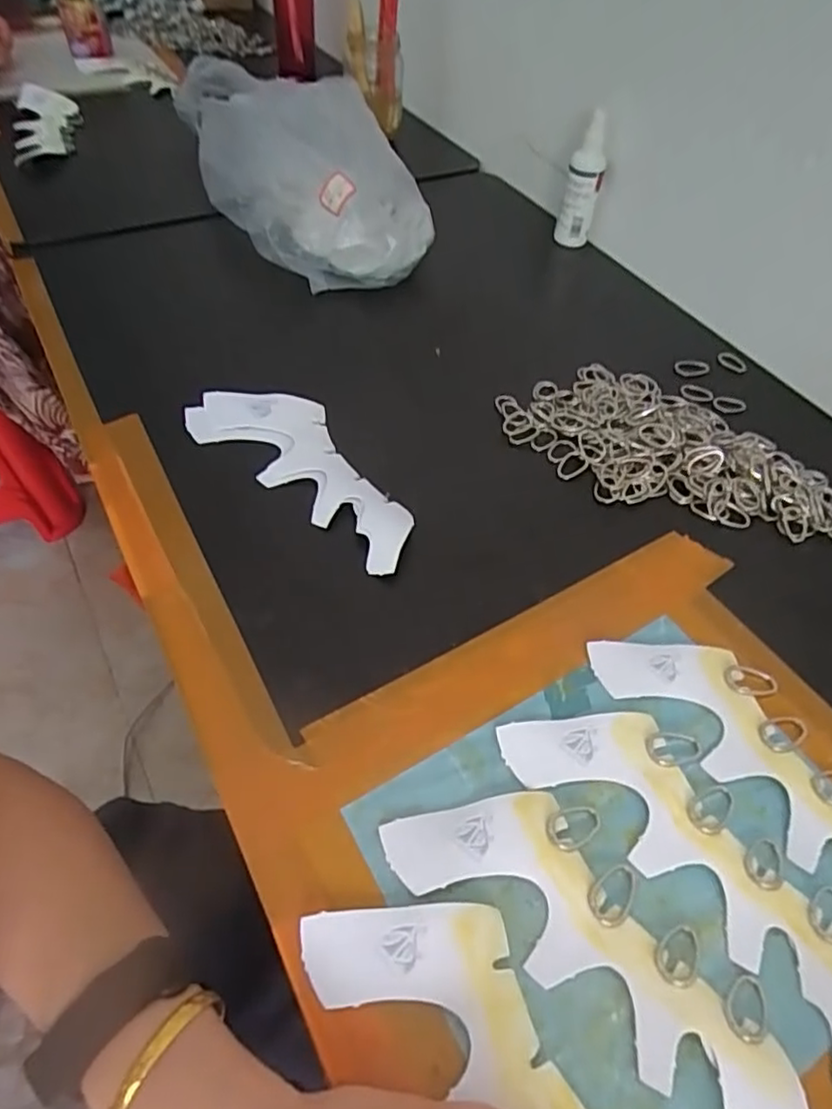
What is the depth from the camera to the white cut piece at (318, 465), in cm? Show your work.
Edges: (203, 393), (403, 546)
Physical size parallel to the image plane ≈ 19.3 cm
Apparent size = √((403 − 203)² + (546 − 393)²) = 252 px
Focal length ≈ 640 px
Distance = focal length × physical size ÷ apparent size = 640 × 19.3 ÷ 252 = 49.0 cm
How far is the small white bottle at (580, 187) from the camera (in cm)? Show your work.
Edges: (602, 109), (566, 248)
Physical size parallel to the image plane ≈ 15.8 cm
Apparent size = √((602 − 566)² + (248 − 109)²) = 144 px
Distance = focal length × physical size ÷ apparent size = 640 × 15.8 ÷ 144 = 70.2 cm
